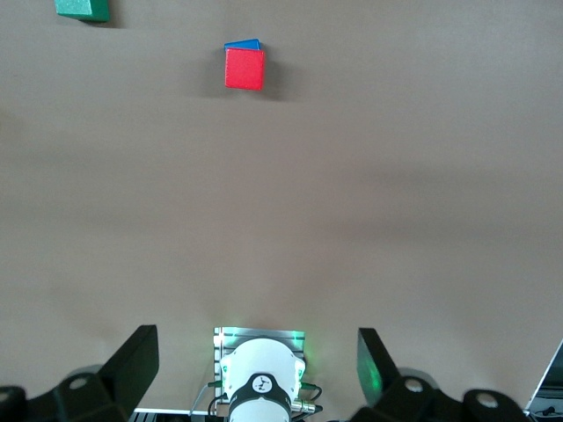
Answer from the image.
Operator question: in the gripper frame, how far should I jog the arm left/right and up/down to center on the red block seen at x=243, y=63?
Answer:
To center the red block seen at x=243, y=63 on the tool axis, the gripper moves 4.0 cm to the left and 22.2 cm up.
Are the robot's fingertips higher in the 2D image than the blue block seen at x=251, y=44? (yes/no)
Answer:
No.
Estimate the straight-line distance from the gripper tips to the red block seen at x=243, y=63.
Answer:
The red block seen at x=243, y=63 sits 38.5 cm from the gripper's fingertips.
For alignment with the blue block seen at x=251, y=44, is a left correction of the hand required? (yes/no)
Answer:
Yes.
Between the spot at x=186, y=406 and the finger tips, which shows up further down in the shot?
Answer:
The spot at x=186, y=406 is further down in the shot.
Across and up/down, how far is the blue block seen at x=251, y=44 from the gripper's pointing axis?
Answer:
The in-plane displacement from the gripper axis to the blue block seen at x=251, y=44 amounts to 3.2 cm to the left and 25.9 cm up.
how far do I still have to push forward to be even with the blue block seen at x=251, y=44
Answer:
The fingertips would draw even with the blue block seen at x=251, y=44 after a forward move of 34.8 cm.
